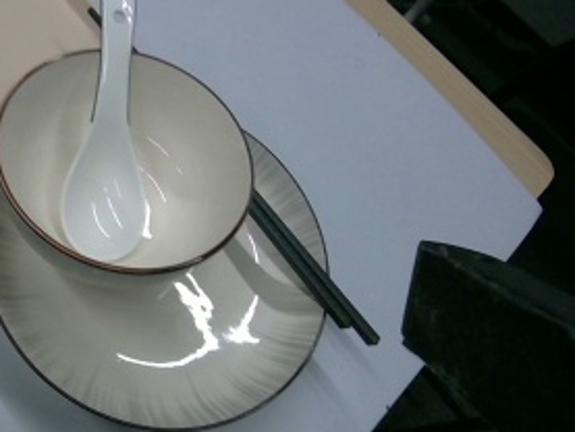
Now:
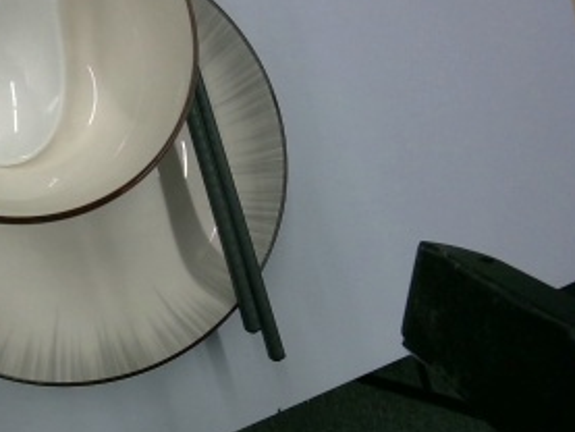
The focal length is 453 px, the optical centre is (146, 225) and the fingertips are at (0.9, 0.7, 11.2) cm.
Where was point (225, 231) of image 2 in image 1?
[293, 260]
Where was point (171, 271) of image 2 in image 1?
[259, 312]
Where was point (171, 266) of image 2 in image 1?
[258, 310]
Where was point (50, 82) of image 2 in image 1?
[134, 191]
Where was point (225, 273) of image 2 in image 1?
[302, 296]
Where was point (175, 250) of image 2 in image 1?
[258, 298]
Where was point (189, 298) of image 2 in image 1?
[281, 325]
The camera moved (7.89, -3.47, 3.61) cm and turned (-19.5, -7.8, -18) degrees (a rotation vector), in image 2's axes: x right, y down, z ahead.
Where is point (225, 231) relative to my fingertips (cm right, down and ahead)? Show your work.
In image 1: (293, 260)
Lens distortion: small
With the camera's turn undone = (293, 260) rotated by (19.5, 7.8, 18) degrees = (372, 161)
Parallax in x = 372 - 225 = 147 px
Pixels from centre = 372 - 146 = 226 px
Depth = (focal length · move right - pixels from centre · move ahead) / parallax = (453 · 7.89 - 226 · 3.61) / 147 = (3574.17 - 815.86) / 147 = 2758.31 / 147 = 18.8 cm
Right of the camera = (x - centre x) · depth / focal length = (225 - 146) · 18.8 / 453 = 3.3 cm
Down from the camera = (y - centre y) · depth / focal length = (231 - 225) · 18.8 / 453 = 0.2 cm
From the fingertips = (right, down, depth) - fingertips = (3.3, 0.2, 18.8) - (0.9, 0.7, 11.2) = (2.4, -0.5, 7.6) cm
Would closing now pinch that exact spot? no
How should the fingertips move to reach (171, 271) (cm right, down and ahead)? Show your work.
In image 1: (259, 312)
Lens distortion: small
With the camera's turn undone = (259, 312) rotated by (19.5, 7.8, 18) degrees = (314, 200)
Parallax in x = 314 - 171 = 143 px
Pixels from centre = 314 - 146 = 168 px
Depth = (focal length · move right - pixels from centre · move ahead) / parallax = (453 · 7.89 - 168 · 3.61) / 143 = (3574.17 - 606.48) / 143 = 2967.69 / 143 = 20.8 cm
Right of the camera = (x - centre x) · depth / focal length = (171 - 146) · 20.8 / 453 = 1.1 cm
Down from the camera = (y - centre y) · depth / focal length = (271 - 225) · 20.8 / 453 = 2.1 cm
From the fingertips = (right, down, depth) - fingertips = (1.1, 2.1, 20.8) - (0.9, 0.7, 11.2) = (0.2, 1.4, 9.6) cm
Would closing now pinch that exact spot? no
